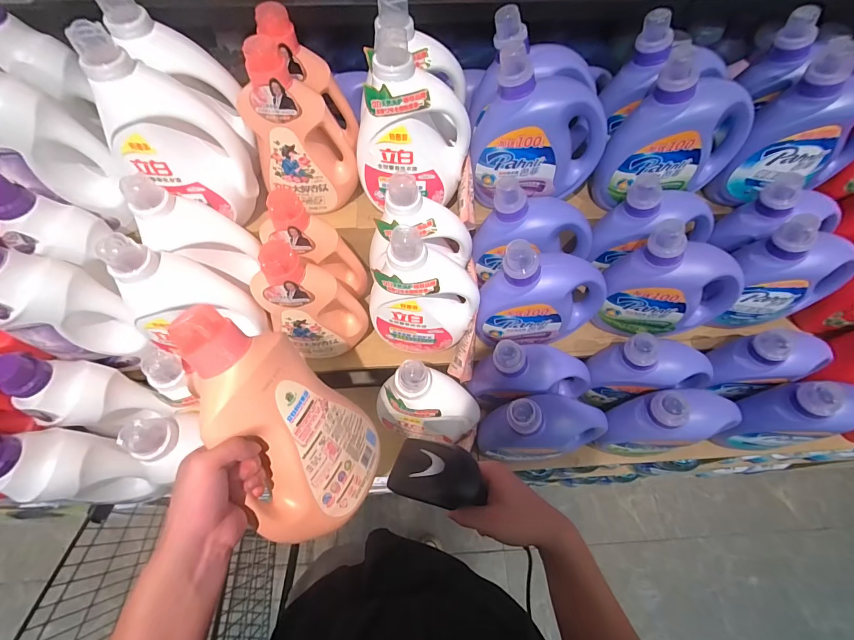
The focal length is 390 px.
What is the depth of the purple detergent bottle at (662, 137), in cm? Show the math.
Edges: (699, 50), (593, 200)
Physical size ≈ 33.9 cm
Size in the image = √((699 - 593)² + (200 - 50)²) = 184 px
Distance = focal length × physical size / size in the image = 390 × 33.9 / 184 = 71.9 cm
